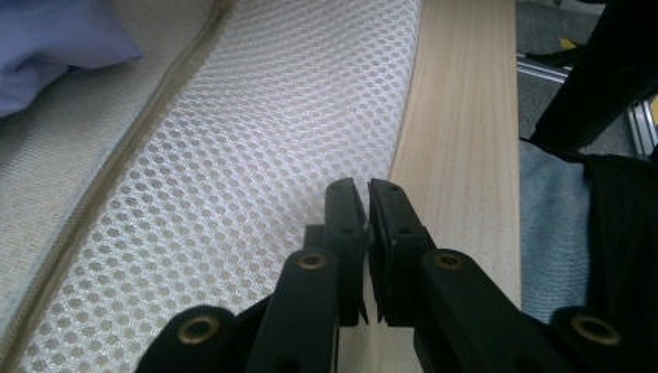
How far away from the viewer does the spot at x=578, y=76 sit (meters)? 0.314 m.
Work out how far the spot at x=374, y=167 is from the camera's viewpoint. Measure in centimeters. 13.5 cm.
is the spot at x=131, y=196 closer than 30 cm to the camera Yep.
